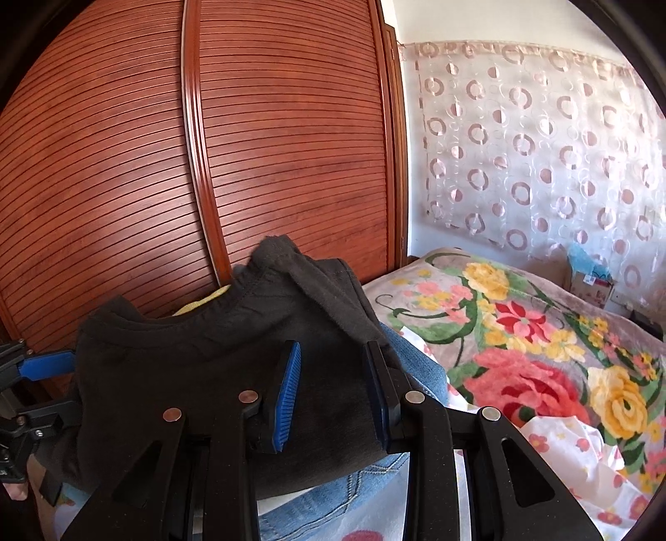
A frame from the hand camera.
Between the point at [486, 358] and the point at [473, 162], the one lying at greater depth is the point at [473, 162].
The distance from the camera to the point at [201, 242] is 62 centimeters.
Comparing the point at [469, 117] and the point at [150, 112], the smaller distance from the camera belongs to the point at [150, 112].
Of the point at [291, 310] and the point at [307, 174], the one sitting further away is the point at [307, 174].
